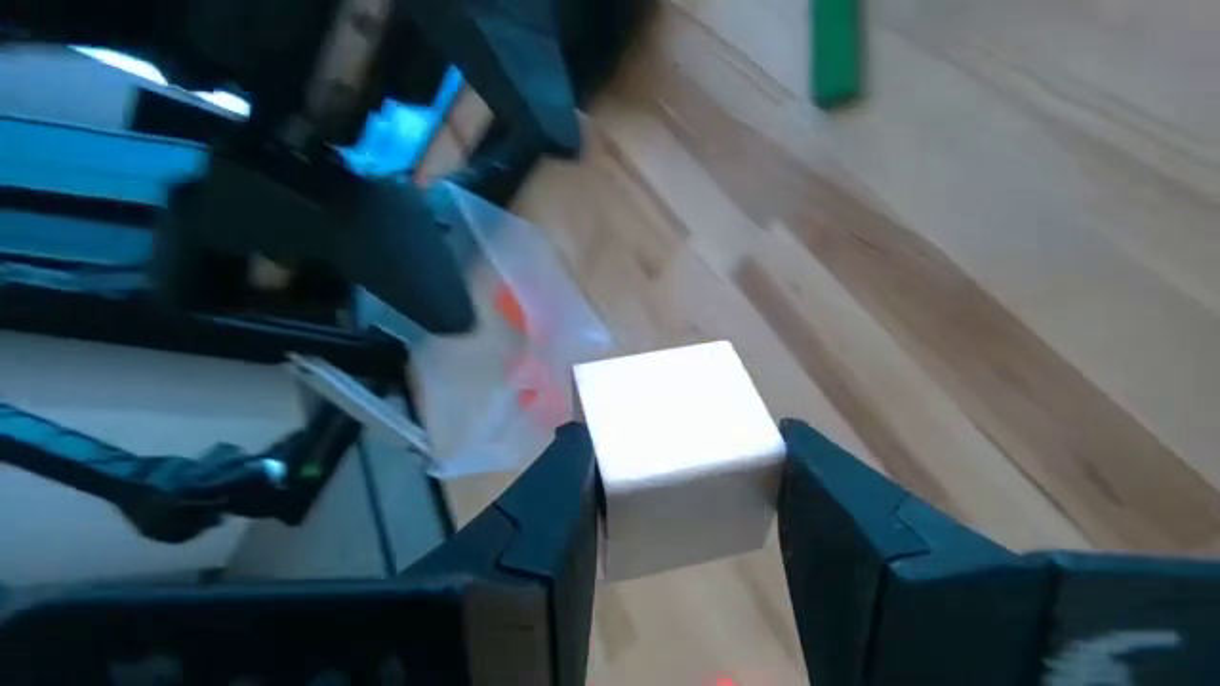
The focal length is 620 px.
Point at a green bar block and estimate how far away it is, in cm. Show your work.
Location: (841, 79)
Edges: (812, 55), (863, 54)
Size in pixels = sqrt((863 - 812)^2 + (55 - 54)^2) = 51 px
Real size ≈ 2.7 cm
Distance = focal length * real size / size in pixels = 620 * 2.7 / 51 = 32.8 cm
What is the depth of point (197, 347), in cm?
50.6
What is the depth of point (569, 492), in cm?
8.0
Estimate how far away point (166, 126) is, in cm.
273.8
